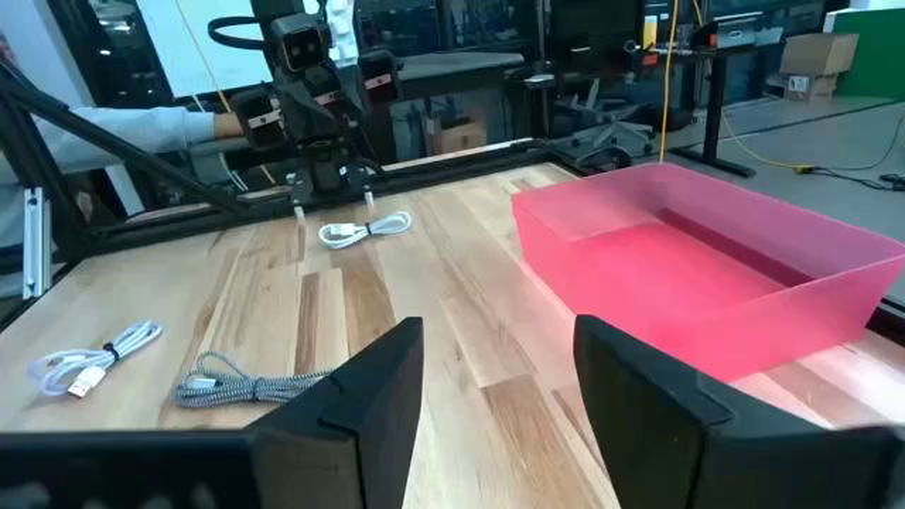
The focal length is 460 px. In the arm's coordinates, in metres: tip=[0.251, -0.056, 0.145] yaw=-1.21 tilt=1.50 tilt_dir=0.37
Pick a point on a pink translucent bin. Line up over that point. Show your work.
Pink translucent bin: at (730, 276)
Spot straight below the gripper: below the picture
Offset right in the picture ≈ 0.215 m
Offset up in the picture ≈ 0.277 m
Picture right, in the arm's axes = (cos(yaw), sin(yaw)) = (cos(-1.21), sin(-1.21)) = (0.353, -0.936)
Picture up, in the arm's axes = (-sin(yaw), cos(yaw)) = (0.936, 0.353)
Move = offset right * picture right + offset up * picture up = 0.215 * (0.353, -0.936) + 0.277 * (0.936, 0.353) = (0.335, -0.103) m
Target = tip + move = (0.251, -0.056) + (0.335, -0.103) = (0.586, -0.159) m
Distance to move = sqrt(0.335^2 + (-0.103)^2) = 0.350 m
Already lined up (within 0.02 m)? 0.350 >= 0.02, so no
